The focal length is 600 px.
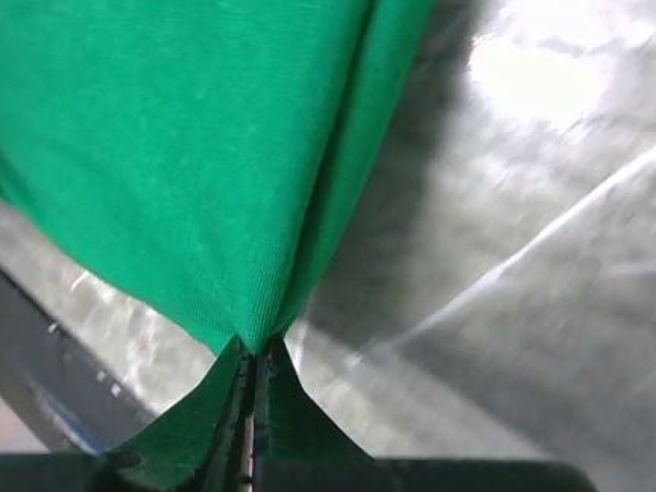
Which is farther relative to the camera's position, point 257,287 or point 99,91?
point 99,91

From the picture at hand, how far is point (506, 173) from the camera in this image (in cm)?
12.3

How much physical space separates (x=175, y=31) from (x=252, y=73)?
1.15 inches

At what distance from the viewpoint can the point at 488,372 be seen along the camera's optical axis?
0.469 ft

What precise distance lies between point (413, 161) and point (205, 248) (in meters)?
0.065

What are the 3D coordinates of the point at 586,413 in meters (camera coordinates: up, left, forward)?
(-0.036, -0.056, 0.131)

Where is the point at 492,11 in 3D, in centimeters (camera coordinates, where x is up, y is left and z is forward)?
(4.3, -3.0, 11.3)

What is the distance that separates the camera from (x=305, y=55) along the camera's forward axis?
12.7 cm

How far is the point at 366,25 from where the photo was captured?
0.398ft

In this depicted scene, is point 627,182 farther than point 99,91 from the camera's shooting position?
No

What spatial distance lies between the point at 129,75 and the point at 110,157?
0.030 meters

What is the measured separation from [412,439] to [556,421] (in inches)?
1.72

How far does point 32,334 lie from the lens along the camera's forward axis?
0.310 m

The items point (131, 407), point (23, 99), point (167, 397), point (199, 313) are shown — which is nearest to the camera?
point (199, 313)

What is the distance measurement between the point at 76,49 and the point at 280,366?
0.124 metres

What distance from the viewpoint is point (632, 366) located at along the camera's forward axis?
0.399ft

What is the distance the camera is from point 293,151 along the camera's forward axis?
0.442ft

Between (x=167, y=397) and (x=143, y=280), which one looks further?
(x=167, y=397)

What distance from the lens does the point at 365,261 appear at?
0.502 ft

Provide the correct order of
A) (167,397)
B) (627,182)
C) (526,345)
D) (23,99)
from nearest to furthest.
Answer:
(627,182), (526,345), (23,99), (167,397)

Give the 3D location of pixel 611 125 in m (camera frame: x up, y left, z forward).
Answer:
(0.021, -0.049, 0.108)

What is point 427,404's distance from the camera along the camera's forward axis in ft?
0.519

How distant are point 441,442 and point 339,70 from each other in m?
0.099
